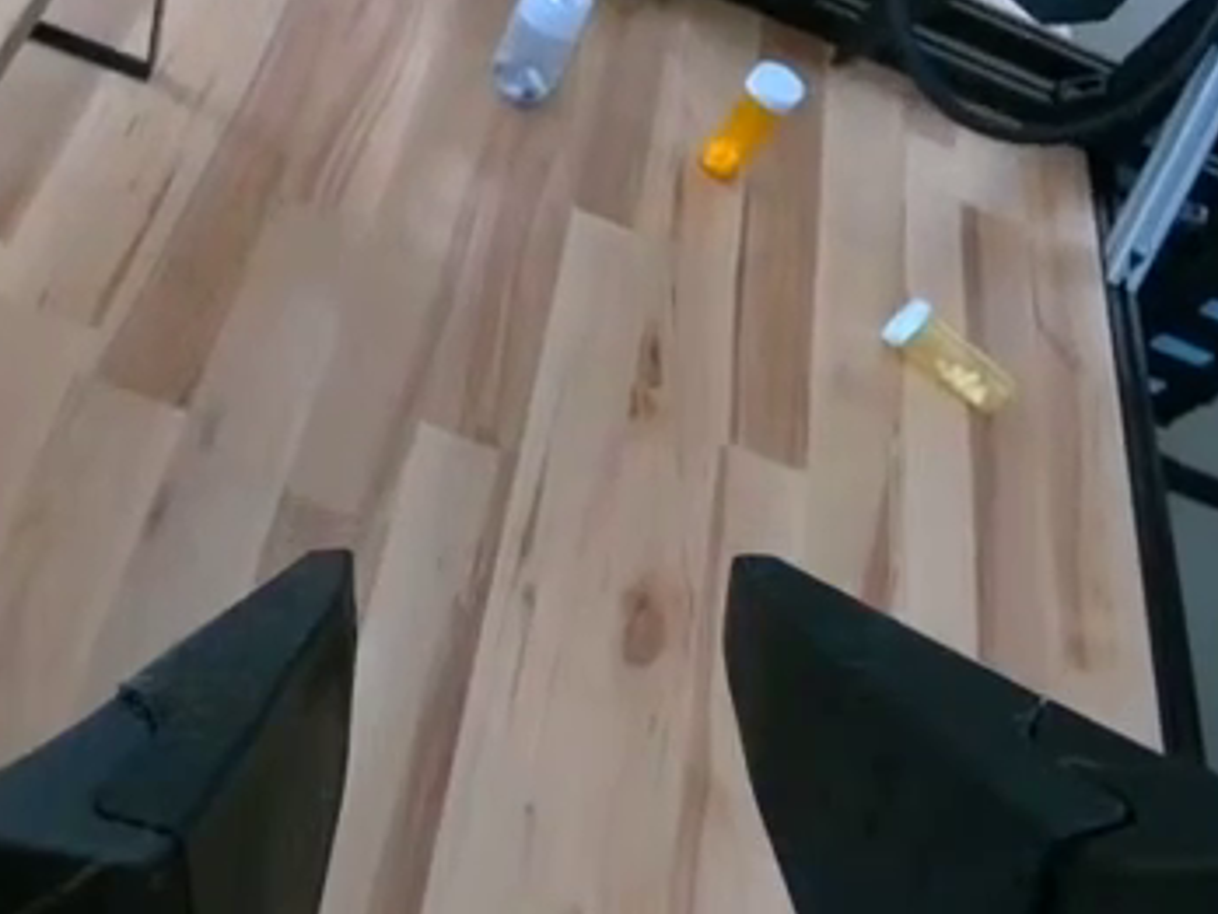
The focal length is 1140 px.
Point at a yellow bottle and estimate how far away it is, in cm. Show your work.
Position in the image: (775, 92)
Endpoints: (705, 170), (790, 69)
Span in the image = sqrt((790 - 705)^2 + (170 - 69)^2) = 132 px
Real span: about 6.4 cm
Distance = focal length * real span / span in the image = 1140 * 6.4 / 132 = 55.3 cm
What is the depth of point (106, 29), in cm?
51.9
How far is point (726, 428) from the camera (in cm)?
51.4
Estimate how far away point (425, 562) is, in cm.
43.9
